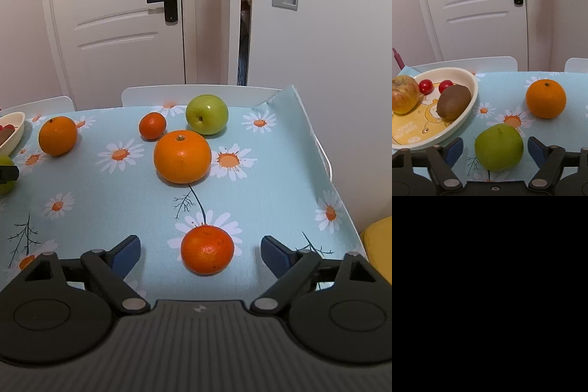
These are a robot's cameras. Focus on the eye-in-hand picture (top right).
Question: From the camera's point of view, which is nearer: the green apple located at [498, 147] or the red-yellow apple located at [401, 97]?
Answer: the green apple

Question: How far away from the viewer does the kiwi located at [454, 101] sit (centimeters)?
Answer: around 21.0 centimetres

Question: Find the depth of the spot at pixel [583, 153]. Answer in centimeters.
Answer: around 7.9 centimetres

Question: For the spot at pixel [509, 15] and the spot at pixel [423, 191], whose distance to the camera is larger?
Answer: the spot at pixel [509, 15]

